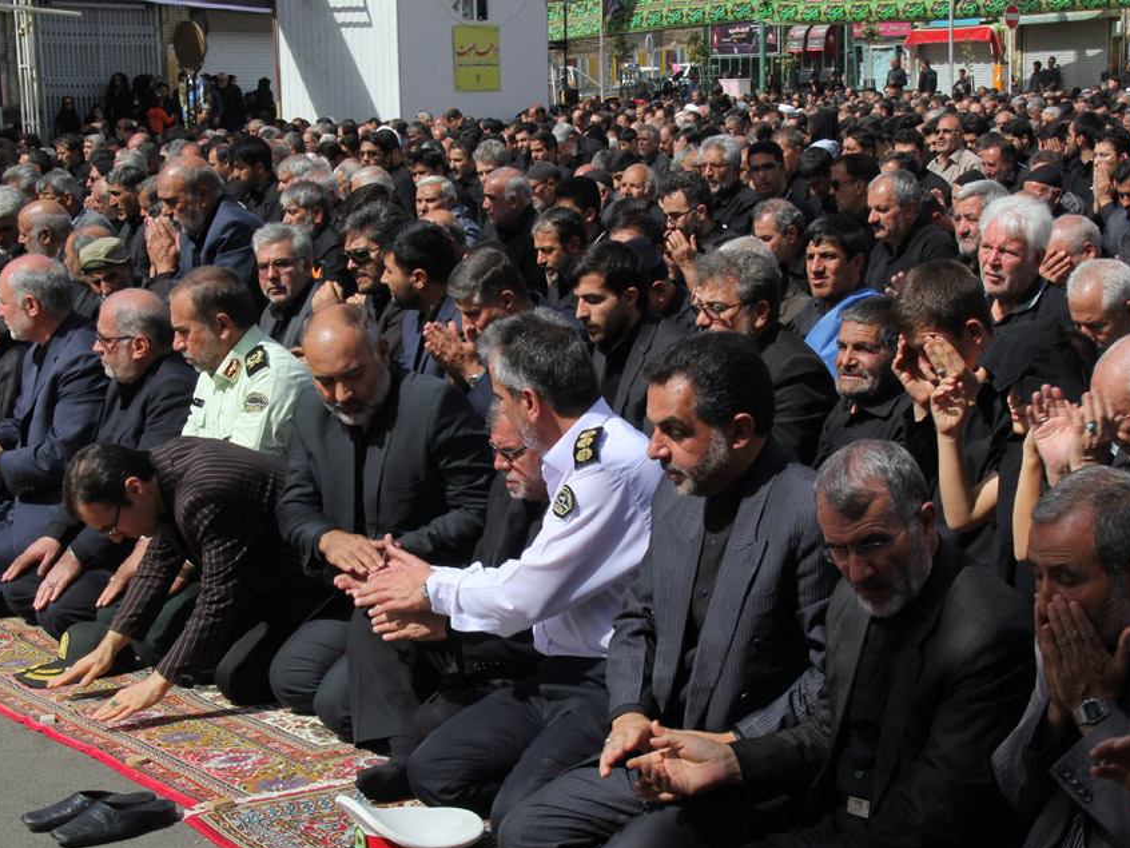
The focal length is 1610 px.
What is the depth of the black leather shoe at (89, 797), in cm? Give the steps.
Edges: (28, 827), (151, 790)
Real size parallel to the image plane ≈ 38.4 cm
Size in the image = √((151 - 28)² + (827 - 790)²) = 128 px
Distance = focal length · real size / size in the image = 1610 · 38.4 / 128 = 483.0 cm
